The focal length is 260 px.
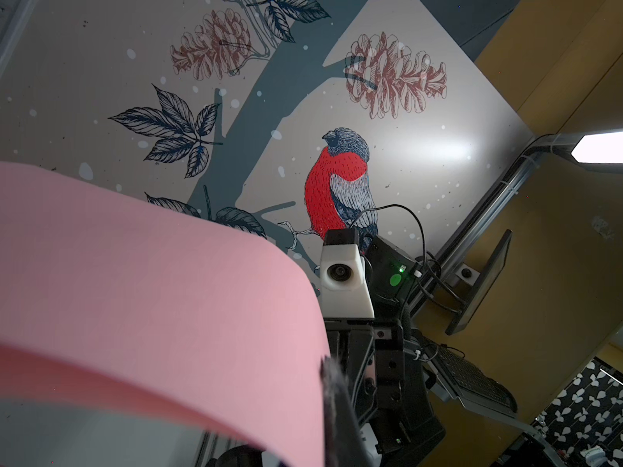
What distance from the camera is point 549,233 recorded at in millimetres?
751

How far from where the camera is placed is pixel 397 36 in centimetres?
55.5

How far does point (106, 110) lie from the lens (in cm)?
55.7

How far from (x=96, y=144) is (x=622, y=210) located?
1.40m

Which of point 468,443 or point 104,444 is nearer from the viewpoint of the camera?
point 104,444

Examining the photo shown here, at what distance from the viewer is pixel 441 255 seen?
67.4 cm

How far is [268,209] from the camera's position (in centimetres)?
63.2

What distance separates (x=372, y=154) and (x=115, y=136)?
1.851 feet

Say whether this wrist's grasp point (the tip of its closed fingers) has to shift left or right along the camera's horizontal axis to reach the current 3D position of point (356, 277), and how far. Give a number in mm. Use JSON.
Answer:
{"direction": "right", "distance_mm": 34}

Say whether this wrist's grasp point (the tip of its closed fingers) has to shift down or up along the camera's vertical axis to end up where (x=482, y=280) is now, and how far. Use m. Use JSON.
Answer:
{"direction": "down", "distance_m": 0.038}

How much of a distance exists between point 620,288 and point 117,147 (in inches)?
57.81

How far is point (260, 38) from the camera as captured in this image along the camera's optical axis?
540 mm

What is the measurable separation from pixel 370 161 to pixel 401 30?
263 millimetres

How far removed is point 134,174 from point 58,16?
29.3cm

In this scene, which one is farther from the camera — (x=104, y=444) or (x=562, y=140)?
(x=562, y=140)

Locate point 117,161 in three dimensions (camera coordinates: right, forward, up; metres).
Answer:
(-0.419, 0.582, 0.146)

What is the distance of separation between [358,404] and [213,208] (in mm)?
523

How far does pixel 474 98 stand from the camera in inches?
23.44

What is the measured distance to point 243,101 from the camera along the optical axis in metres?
0.57

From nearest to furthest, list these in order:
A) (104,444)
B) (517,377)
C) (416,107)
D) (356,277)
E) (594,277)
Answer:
1. (356,277)
2. (104,444)
3. (416,107)
4. (594,277)
5. (517,377)

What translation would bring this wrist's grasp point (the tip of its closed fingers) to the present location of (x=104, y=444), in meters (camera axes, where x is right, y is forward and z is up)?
(-0.335, 0.344, -0.268)

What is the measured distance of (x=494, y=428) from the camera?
35.91 inches

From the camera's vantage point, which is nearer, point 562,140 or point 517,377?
point 562,140

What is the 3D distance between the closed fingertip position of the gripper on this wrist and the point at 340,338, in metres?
0.15

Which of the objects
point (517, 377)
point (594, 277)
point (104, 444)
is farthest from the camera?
point (517, 377)

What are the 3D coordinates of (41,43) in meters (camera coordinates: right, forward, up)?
(-0.523, 0.522, 0.345)

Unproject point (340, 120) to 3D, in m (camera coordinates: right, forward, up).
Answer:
(0.068, 0.591, 0.242)
